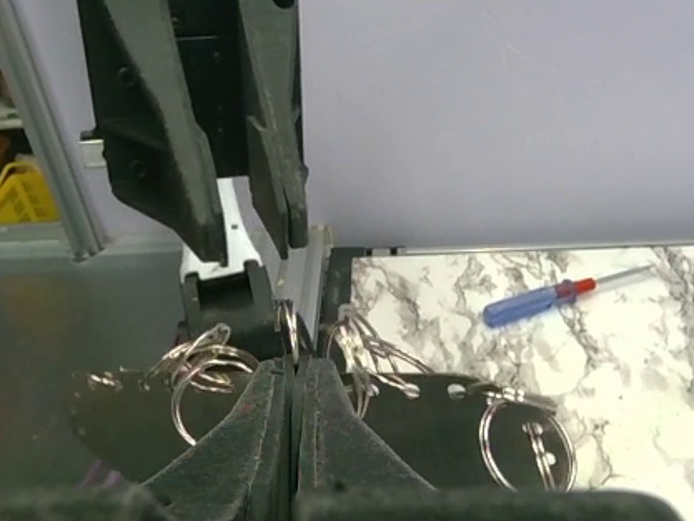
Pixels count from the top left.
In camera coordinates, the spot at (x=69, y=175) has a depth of 74.1 cm.
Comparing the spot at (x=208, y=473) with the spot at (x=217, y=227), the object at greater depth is the spot at (x=217, y=227).
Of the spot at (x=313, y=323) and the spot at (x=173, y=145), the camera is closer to the spot at (x=173, y=145).
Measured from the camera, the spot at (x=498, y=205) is 77.3 cm away.
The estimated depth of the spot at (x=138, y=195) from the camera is 21.5 cm.
